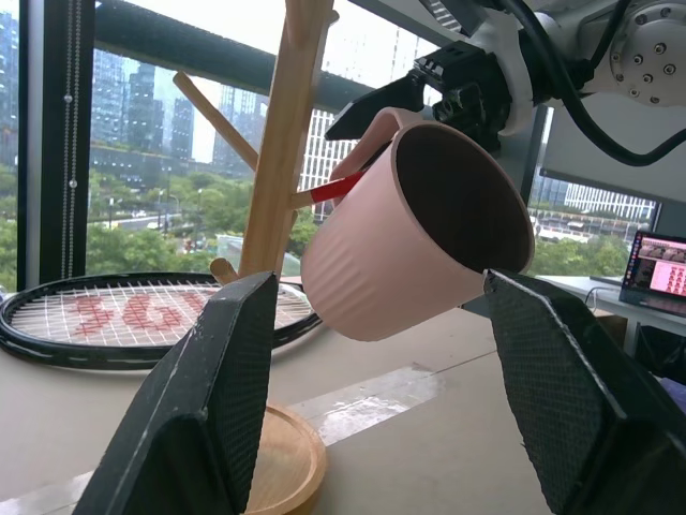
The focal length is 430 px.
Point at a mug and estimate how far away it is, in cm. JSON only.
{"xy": [379, 231], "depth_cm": 17.0}
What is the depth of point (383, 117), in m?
0.21
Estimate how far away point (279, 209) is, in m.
0.21
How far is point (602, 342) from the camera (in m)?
0.07
